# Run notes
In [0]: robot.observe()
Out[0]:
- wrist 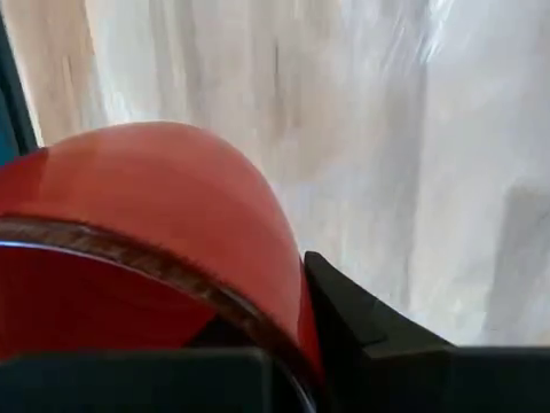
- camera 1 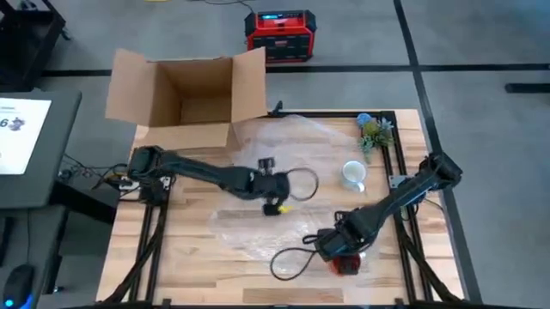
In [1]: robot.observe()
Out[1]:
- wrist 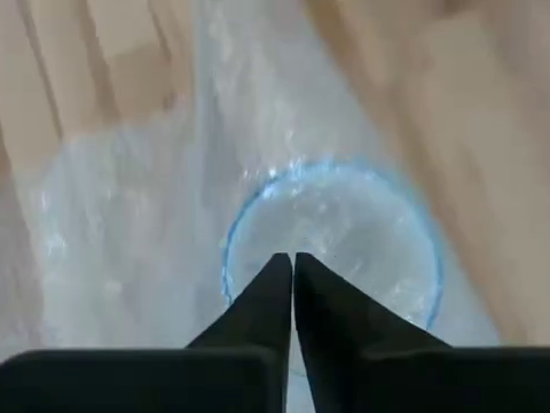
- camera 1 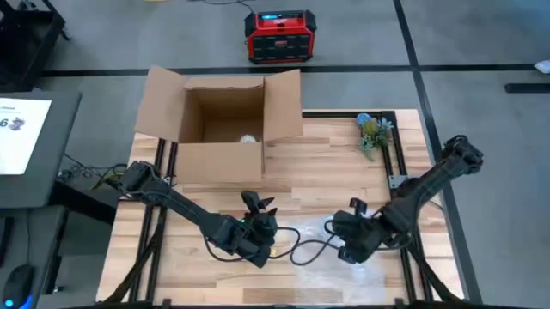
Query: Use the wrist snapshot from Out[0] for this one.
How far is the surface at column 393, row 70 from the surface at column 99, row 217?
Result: 16.5 cm.
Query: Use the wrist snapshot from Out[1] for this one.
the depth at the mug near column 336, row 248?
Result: 24.7 cm.
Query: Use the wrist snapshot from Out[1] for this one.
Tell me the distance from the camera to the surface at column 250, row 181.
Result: 25.5 cm.
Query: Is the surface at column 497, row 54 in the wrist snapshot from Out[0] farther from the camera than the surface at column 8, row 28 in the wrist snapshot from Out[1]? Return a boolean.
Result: False
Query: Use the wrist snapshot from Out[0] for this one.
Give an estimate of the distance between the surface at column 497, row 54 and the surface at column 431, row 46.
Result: 3.0 cm.
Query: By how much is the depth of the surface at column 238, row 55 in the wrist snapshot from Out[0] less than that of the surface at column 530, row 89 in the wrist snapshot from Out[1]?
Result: 7.5 cm.
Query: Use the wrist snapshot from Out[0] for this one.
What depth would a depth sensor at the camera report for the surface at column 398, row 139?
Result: 19.0 cm.
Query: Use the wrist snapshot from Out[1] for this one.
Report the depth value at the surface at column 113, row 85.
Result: 26.5 cm.
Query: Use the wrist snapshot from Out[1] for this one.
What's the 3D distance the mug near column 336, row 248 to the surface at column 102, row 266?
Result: 15.9 cm.
